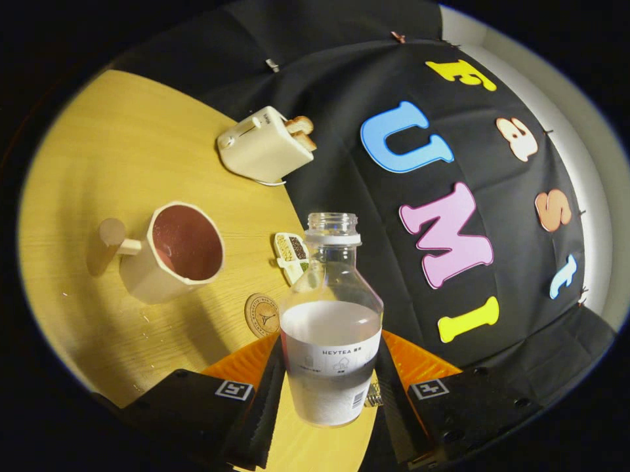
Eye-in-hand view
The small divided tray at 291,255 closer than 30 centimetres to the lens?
no

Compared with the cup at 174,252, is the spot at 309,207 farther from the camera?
yes

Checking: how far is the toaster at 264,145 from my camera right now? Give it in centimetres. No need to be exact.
41 centimetres

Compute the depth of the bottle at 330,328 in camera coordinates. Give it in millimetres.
94 millimetres

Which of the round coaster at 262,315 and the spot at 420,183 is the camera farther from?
the spot at 420,183

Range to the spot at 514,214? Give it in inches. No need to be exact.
22 inches

